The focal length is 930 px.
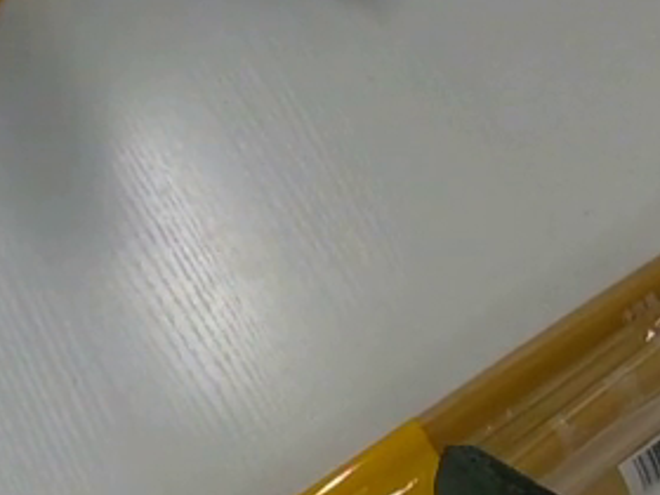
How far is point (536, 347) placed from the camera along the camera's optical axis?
33.5cm

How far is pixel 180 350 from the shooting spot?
35.7cm

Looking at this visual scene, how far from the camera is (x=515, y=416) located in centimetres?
32.4

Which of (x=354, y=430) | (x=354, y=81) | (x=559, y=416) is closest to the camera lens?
(x=559, y=416)

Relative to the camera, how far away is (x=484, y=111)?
0.391 metres

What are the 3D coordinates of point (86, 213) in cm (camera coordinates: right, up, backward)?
(-9.9, 1.4, -37.0)

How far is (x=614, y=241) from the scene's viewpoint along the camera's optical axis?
0.379 m

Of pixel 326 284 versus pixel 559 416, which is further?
pixel 326 284

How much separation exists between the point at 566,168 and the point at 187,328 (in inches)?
6.42

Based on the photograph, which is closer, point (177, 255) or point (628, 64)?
point (177, 255)

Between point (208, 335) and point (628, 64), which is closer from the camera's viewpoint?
point (208, 335)

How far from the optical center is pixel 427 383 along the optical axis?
0.359 meters

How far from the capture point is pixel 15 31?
390 mm

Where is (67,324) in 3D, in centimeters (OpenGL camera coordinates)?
(-10.4, -3.0, -35.7)

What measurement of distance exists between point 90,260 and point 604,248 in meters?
0.202

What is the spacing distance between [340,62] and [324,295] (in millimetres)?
98

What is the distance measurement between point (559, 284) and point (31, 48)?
236 millimetres

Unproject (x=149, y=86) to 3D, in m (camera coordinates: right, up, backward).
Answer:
(-0.075, 0.067, -0.386)

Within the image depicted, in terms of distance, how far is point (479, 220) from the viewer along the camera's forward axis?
0.378 m

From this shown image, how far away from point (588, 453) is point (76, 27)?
0.863 ft

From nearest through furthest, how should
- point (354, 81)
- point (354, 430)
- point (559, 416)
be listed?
point (559, 416) < point (354, 430) < point (354, 81)

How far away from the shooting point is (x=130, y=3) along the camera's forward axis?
1.299ft

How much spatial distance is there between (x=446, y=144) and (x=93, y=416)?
17.7cm
